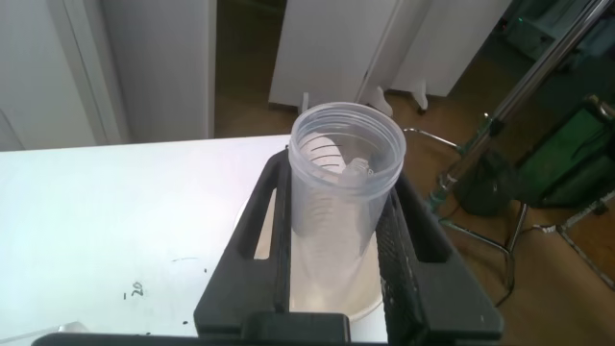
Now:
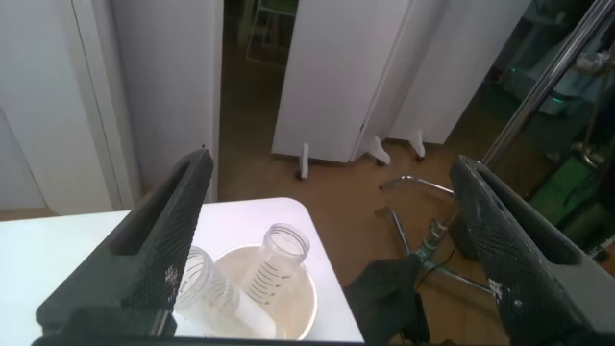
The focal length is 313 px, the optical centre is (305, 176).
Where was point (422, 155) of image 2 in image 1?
[424, 107]
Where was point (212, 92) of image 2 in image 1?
[208, 25]
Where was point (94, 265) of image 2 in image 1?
on the gripper
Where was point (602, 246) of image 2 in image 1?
[602, 200]
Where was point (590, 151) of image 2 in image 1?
[604, 103]
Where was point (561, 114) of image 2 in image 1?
[567, 67]
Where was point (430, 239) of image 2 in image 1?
[438, 192]
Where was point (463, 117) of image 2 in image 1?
[467, 69]
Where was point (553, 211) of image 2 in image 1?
[558, 164]
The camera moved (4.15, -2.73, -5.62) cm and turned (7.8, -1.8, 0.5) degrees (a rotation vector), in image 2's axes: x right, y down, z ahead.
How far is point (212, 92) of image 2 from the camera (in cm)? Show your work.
In image 1: (208, 25)
Lens distortion: small
Without the rotation = (208, 25) rotated by (-7.8, 1.8, -0.5) degrees = (222, 76)
Parallax in y = 76 - 92 = -16 px
Pixels from centre = 76 - 176 = -100 px
Depth = (focal length * move down - pixels from centre * move ahead) / parallax = (313 * (-2.73) - (-100) * (-5.62)) / (-16) = (-854.49 - 562) / (-16) = -1416.49 / (-16) = 88.5 cm
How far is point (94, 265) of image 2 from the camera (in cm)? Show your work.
In image 1: it moves with the camera, so can't triangulate
Estimated depth ≈ 6.9 cm
